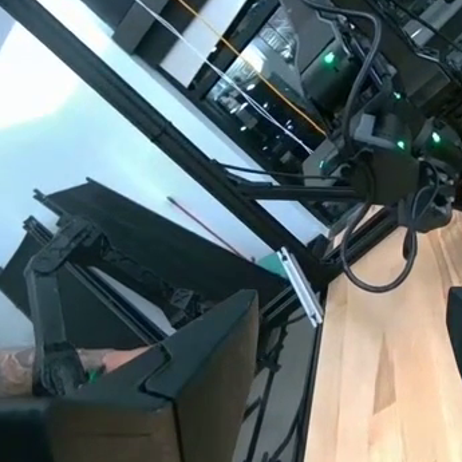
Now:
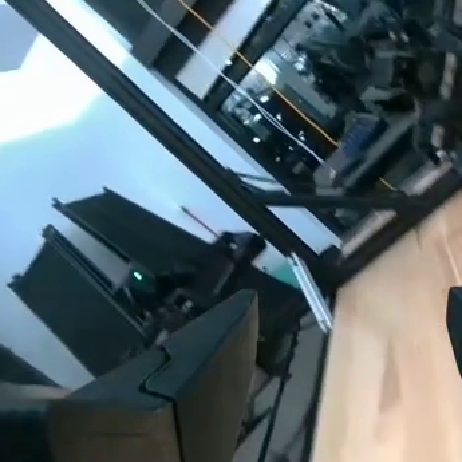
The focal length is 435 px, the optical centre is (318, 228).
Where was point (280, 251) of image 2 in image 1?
[269, 244]
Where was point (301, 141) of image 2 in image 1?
[289, 130]
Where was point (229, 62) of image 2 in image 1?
[215, 48]
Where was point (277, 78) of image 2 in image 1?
[264, 66]
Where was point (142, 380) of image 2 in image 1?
on the gripper
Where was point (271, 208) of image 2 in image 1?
[259, 201]
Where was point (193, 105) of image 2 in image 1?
[178, 94]
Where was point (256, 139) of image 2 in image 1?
[243, 128]
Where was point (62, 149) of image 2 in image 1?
[43, 139]
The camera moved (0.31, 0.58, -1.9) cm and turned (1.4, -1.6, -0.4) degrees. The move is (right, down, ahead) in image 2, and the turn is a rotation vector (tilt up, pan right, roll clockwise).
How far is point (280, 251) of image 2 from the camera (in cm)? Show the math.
Match in image 1: (269, 244)
Lens distortion: small
With the camera's turn undone = (269, 244) rotated by (-1.4, 1.6, 0.4) degrees = (281, 254)
Disparity in y = 254 − 251 = 3 px, too small to triangulate
Depth ≈ 77.3 cm
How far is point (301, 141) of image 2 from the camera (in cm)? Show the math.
Match in image 1: (289, 130)
Lens distortion: small
With the camera's turn undone = (289, 130) rotated by (-1.4, 1.6, 0.4) degrees = (302, 141)
Disparity in x = 302 − 301 = 1 px, too small to triangulate
Depth ≈ 359.9 cm
